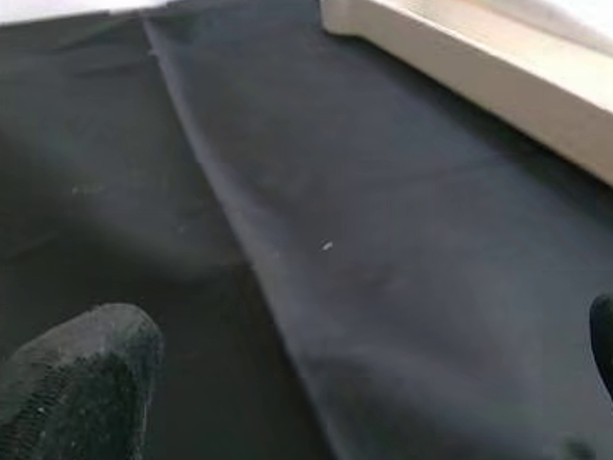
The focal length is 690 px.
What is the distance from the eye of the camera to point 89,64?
53.5 cm

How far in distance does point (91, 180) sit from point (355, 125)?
15.1cm

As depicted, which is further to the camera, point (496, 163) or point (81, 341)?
point (496, 163)

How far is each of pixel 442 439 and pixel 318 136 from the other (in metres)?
0.232

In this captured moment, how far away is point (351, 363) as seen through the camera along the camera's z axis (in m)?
0.223

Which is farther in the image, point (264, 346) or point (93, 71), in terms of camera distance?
point (93, 71)

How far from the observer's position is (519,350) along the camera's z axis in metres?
0.223

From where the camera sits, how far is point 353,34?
0.547m

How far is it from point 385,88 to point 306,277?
0.709 feet

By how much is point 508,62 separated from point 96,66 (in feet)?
1.046

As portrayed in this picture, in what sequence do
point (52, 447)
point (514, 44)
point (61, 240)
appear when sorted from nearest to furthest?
1. point (52, 447)
2. point (61, 240)
3. point (514, 44)

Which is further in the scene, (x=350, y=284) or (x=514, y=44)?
(x=514, y=44)

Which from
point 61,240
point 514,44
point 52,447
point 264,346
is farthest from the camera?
point 514,44

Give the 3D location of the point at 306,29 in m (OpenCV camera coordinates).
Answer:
(0.000, -0.169, 0.581)

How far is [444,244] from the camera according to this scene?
0.286 metres

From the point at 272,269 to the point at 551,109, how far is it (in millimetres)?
164

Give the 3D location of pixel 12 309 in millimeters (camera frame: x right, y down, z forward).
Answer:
(-116, 32, 273)

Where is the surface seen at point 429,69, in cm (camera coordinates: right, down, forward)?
(8.0, -10.5, 44.6)

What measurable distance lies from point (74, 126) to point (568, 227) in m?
0.299

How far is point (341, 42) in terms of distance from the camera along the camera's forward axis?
21.24 inches

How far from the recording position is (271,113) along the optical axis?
0.428 meters

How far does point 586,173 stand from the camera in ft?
1.050

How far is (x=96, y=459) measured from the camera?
0.248ft
